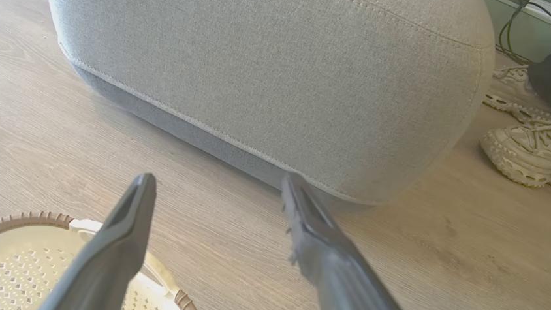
Depth estimate for the spot at pixel x=12, y=194, please.
[a] 10 centimetres [b] 20 centimetres [c] 40 centimetres
[c] 40 centimetres
Is the grey seat seen at x=270, y=49 more in the foreground than the spot at pixel x=138, y=111?
[a] Yes [b] No
[a] Yes
Assess if the spot at pixel x=531, y=218 is at a larger distance from the camera than the spot at pixel x=359, y=55.
[a] Yes [b] No
[a] Yes
How far away does the spot at pixel x=434, y=137 sit from the point where this was shot?
[a] 10 centimetres [b] 19 centimetres [c] 38 centimetres
[c] 38 centimetres
